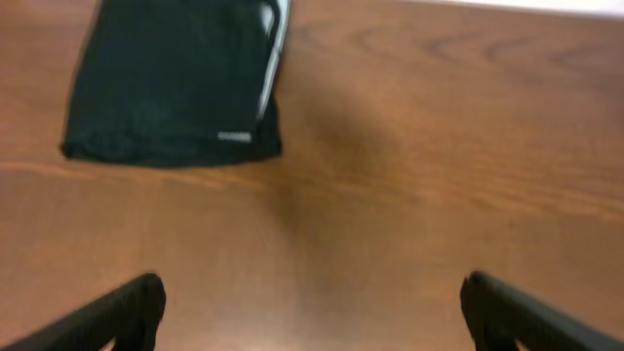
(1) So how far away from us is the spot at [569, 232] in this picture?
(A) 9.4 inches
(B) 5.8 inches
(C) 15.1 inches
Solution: C
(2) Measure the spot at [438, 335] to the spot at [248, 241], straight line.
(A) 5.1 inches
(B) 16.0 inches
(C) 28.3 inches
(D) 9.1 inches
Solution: D
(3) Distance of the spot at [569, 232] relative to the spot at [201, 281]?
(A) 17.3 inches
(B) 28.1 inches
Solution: A
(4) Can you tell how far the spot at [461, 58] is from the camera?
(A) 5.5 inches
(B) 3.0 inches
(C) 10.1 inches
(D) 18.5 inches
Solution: D
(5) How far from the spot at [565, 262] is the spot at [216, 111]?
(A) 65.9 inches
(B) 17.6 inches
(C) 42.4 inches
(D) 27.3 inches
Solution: B
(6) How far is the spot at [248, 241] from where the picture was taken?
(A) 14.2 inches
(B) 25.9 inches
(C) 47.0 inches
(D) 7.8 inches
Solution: A
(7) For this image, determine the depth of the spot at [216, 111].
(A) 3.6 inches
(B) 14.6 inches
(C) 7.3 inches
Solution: B
